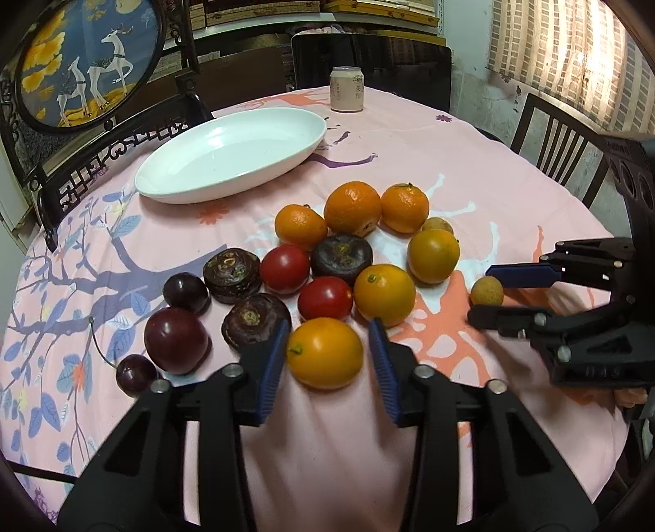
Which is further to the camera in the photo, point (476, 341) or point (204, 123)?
point (204, 123)

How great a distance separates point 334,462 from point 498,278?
0.162m

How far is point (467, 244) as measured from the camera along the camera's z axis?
0.189m

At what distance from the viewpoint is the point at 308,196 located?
0.771ft

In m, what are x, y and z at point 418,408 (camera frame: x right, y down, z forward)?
(0.028, 0.046, 0.064)

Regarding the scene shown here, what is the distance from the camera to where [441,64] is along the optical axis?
115.2 centimetres

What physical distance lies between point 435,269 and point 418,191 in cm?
6.9

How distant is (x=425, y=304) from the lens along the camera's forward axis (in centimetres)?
15.6

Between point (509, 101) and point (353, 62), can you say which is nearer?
point (509, 101)

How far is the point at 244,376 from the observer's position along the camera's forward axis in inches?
2.95

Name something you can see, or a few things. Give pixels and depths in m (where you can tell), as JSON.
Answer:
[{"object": "framed deer screen", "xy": [82, 61]}, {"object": "drink can", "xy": [346, 95], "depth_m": 0.394}, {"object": "empty white oval plate", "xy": [179, 187]}]

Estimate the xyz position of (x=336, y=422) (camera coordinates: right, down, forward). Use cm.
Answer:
(0.5, 8.4, 10.9)

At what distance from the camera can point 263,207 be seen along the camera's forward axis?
0.738 ft

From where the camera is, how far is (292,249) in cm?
15.6

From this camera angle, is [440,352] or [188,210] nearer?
[440,352]

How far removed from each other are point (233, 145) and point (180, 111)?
19.8cm

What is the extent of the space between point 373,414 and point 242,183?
202 mm

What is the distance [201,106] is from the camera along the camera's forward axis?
36.7 cm
